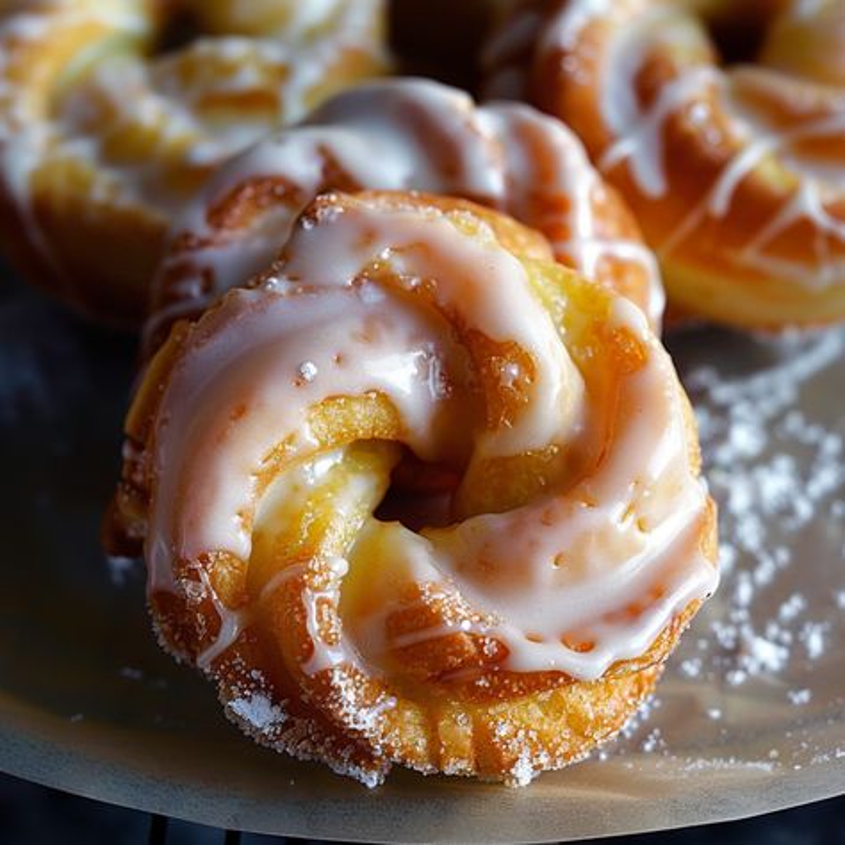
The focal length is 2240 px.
The golden brown donut at (x=500, y=541) is at a depth of 304 millimeters.
The breadth of the golden brown donut at (x=500, y=541) is about 79 millimeters.
